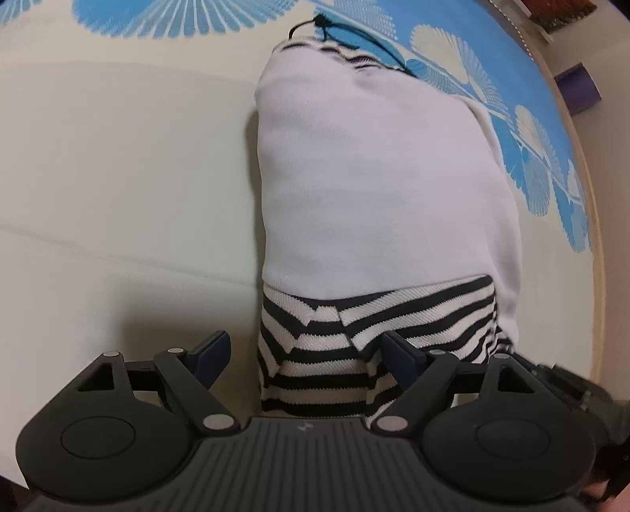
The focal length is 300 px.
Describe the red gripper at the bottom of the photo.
The gripper at the bottom is black, not red.
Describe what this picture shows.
A folded white garment with black-and-white striped parts and a dark cord lies on a pale table covering with a blue floral pattern, with a black two-fingered gripper in the foreground.
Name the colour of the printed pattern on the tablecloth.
Blue and white
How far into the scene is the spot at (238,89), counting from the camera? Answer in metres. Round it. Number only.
0.21
